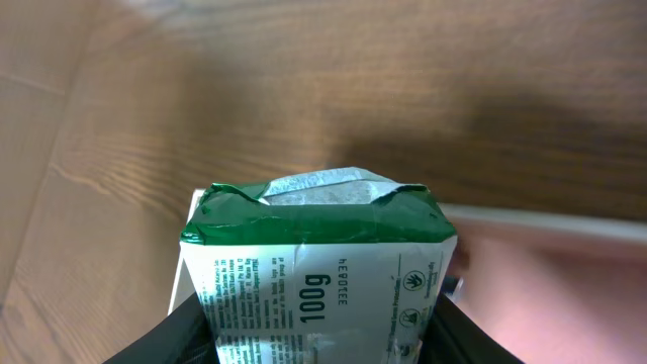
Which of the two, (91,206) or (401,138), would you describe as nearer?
(401,138)

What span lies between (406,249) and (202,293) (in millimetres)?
42

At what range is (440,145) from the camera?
0.588ft

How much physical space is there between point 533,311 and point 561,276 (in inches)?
0.75

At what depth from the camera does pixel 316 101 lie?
23.8 centimetres

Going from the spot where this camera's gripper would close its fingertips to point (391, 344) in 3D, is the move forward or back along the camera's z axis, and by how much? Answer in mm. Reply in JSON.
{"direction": "back", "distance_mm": 23}

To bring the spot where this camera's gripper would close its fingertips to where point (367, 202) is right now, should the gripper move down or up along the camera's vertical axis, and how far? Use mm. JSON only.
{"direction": "up", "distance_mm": 30}

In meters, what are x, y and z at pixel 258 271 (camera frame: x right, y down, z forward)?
(-0.012, 0.018, 0.064)

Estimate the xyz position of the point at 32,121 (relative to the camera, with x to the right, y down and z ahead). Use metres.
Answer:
(-0.515, -0.105, 0.582)

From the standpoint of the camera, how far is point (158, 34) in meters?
0.421

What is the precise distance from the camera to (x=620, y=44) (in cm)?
14.3

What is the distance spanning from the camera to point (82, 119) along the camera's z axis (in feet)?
1.707

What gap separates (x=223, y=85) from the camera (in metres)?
0.310

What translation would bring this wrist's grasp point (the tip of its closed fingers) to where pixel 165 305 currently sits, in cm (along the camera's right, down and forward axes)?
(-13.9, 7.8, 19.8)

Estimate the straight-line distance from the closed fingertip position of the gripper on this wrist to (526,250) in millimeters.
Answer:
104

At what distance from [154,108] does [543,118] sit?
15.05 inches

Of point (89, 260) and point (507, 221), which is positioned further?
point (89, 260)

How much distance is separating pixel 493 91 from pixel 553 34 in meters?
0.036

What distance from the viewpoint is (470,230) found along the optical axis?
0.520ft

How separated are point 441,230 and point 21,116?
759 millimetres

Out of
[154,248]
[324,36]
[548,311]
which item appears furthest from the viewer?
[154,248]

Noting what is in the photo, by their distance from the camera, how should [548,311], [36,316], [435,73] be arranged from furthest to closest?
1. [36,316]
2. [435,73]
3. [548,311]

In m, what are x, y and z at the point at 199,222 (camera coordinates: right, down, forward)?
(-0.024, 0.008, 0.065)

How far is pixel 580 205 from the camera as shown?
0.139 metres

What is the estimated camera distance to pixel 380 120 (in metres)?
0.204

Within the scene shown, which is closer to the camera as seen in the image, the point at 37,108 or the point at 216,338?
the point at 216,338

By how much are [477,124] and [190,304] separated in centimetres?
15.9
